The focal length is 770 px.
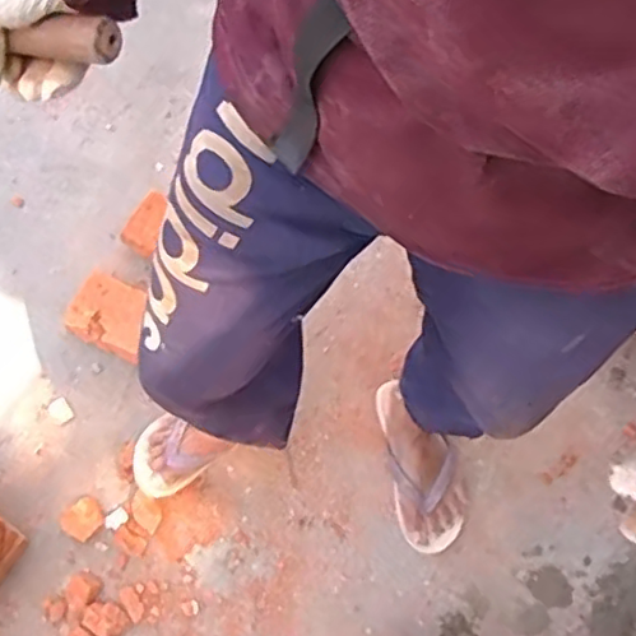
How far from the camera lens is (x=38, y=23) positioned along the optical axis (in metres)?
0.498

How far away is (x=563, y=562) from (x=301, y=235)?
83.0cm

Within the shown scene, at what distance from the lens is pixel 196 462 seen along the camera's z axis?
1.063m

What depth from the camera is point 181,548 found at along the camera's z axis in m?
1.128

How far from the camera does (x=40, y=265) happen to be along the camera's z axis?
1271 mm

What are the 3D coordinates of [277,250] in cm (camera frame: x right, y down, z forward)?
(-3.0, -4.9, 55.1)

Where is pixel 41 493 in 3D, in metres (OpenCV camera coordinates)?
(-0.415, 0.263, 1.125)

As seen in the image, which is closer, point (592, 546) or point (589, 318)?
point (589, 318)

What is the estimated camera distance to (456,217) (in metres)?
0.404

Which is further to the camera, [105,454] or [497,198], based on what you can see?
[105,454]

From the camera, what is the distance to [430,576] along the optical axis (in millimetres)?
1152

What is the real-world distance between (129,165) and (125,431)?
0.500 metres

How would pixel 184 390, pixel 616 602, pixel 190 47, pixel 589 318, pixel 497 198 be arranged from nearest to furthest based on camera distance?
pixel 497 198
pixel 589 318
pixel 184 390
pixel 616 602
pixel 190 47

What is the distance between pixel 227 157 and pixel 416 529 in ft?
2.634

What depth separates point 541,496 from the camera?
122.2cm

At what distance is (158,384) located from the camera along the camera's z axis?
663 mm

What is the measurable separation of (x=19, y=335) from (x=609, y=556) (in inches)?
37.85

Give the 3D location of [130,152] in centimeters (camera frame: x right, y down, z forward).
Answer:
(-34.7, -30.6, 138.1)

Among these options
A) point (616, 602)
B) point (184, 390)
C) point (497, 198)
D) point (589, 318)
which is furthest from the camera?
point (616, 602)

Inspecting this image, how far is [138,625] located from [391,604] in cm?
36.1

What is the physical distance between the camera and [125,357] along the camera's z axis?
1197mm

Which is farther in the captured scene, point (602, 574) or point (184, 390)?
point (602, 574)

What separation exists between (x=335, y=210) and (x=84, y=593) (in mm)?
790
